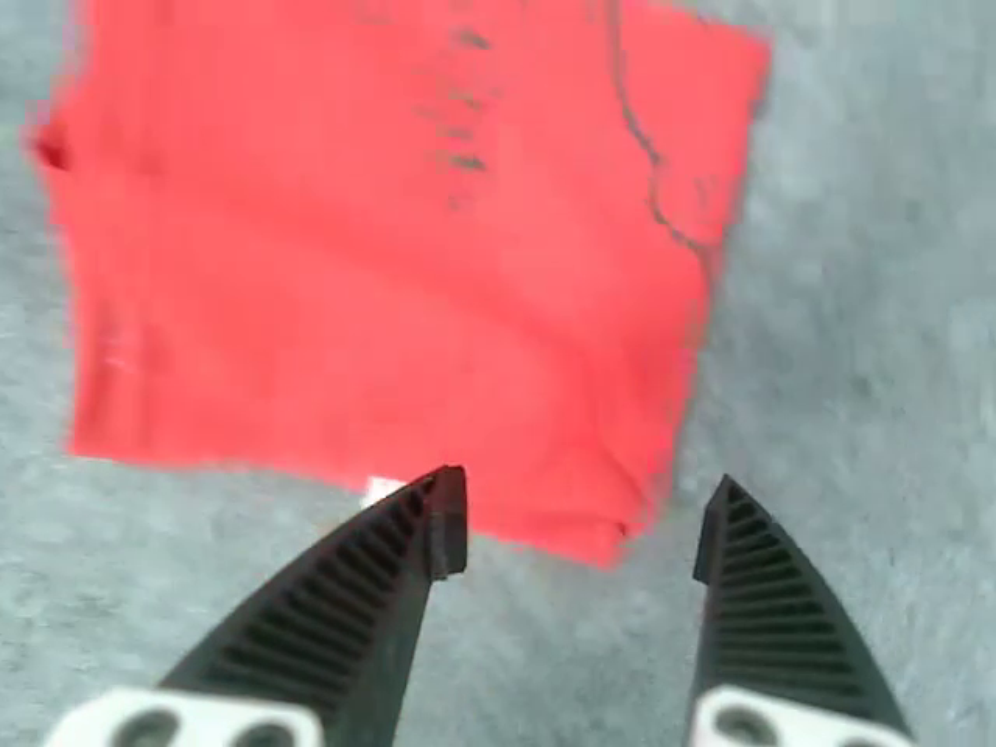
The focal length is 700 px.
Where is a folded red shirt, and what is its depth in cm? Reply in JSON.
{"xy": [388, 234], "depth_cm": 19.9}
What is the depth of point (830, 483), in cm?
23.5
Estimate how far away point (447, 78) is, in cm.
19.0
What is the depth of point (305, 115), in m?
0.189
